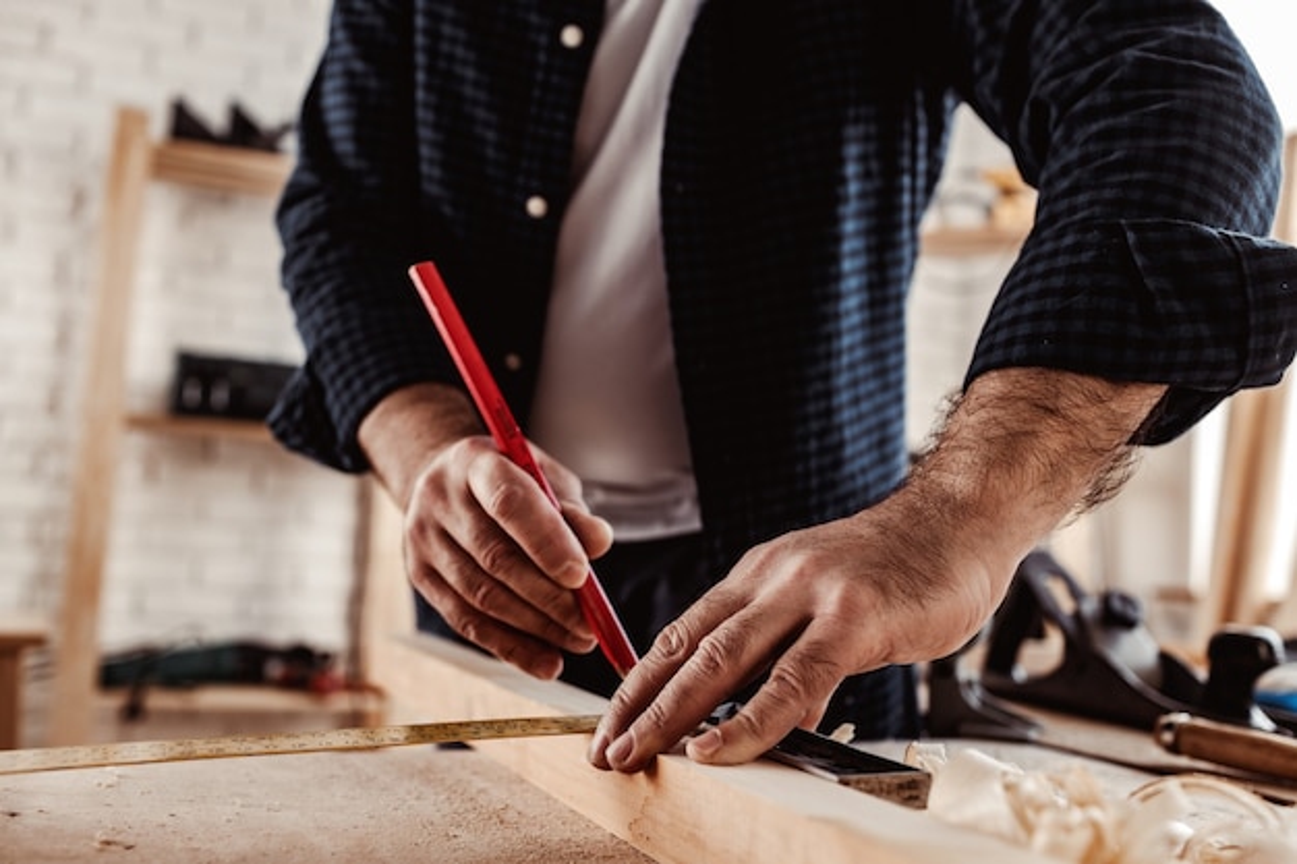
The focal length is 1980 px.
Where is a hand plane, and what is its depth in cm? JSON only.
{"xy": [1117, 657], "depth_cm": 101.0}
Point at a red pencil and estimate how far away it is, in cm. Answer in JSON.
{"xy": [514, 444], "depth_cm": 72.7}
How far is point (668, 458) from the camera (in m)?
0.90
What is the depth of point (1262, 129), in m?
0.71
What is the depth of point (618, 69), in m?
0.90
